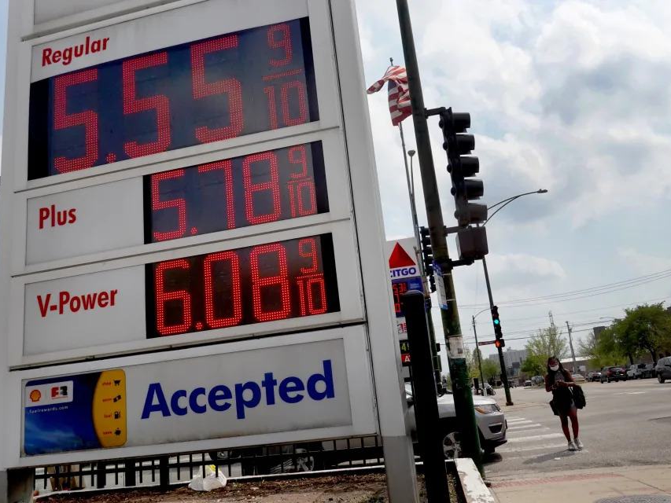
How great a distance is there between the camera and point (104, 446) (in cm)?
449

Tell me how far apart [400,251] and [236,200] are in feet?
28.0

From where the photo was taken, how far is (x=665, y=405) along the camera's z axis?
1682 cm

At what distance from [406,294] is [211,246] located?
1770 mm

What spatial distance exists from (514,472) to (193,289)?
7211 millimetres

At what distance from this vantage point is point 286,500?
21.5ft

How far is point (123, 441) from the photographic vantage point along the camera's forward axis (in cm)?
445

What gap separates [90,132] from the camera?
5067mm

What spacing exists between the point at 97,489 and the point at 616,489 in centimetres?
704

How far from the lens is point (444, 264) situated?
27.7ft

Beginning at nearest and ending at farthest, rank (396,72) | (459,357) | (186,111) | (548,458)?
(186,111) < (459,357) < (548,458) < (396,72)

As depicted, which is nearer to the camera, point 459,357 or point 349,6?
point 349,6

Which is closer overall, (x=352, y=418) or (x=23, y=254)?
(x=352, y=418)

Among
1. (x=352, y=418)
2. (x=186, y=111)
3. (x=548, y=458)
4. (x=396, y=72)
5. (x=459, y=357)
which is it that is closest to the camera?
(x=352, y=418)

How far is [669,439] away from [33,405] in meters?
10.8

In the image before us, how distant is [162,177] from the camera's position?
15.6 ft

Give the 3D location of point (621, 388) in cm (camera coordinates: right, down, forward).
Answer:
(1637, 787, 3275)

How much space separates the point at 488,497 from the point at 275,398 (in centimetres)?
259

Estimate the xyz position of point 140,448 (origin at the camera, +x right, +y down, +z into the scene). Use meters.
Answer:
(-1.50, 1.52, 4.40)

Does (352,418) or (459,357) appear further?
(459,357)

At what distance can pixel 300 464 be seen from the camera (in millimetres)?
10275

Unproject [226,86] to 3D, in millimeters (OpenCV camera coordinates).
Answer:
(-915, -1389, 4822)

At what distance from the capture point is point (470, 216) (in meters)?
7.70
